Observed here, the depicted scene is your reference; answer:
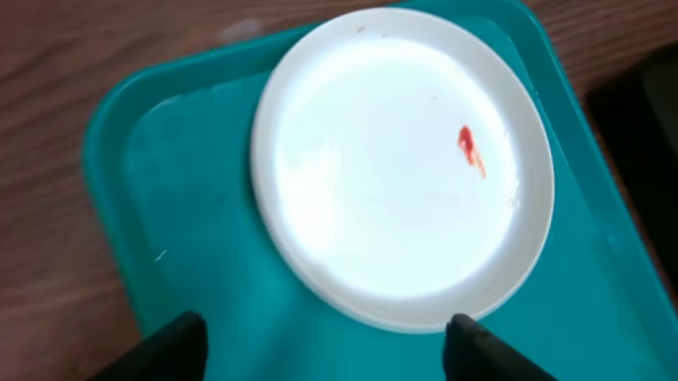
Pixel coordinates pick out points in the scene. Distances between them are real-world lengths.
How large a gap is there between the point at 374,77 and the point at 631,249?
213 millimetres

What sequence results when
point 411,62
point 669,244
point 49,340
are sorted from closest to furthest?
point 49,340, point 411,62, point 669,244

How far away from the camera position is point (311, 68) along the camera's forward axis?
0.217m

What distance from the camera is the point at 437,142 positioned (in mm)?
244

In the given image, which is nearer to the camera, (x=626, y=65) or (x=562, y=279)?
(x=562, y=279)

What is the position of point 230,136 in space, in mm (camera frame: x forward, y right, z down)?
(210, -60, -30)

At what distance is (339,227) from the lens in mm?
214

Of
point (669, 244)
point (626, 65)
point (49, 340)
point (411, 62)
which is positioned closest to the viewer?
point (49, 340)

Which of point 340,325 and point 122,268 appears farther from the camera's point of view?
point 340,325

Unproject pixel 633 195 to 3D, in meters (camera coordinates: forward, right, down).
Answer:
(0.291, 0.219, 0.004)

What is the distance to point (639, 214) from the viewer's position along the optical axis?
0.959 ft

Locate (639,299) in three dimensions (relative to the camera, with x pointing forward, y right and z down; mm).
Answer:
(272, 209, 76)

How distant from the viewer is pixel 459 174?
244 mm

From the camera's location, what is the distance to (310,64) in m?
0.216

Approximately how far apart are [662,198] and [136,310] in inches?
13.33

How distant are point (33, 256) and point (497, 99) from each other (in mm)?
272

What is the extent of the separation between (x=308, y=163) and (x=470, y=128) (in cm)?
11.1

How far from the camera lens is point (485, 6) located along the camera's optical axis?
0.271 meters

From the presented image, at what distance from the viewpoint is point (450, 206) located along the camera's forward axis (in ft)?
0.782

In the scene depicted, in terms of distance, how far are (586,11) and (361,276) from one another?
28.7cm

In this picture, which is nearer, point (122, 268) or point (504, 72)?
point (122, 268)

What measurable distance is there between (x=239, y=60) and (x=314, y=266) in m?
0.120

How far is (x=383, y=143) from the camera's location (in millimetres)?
232
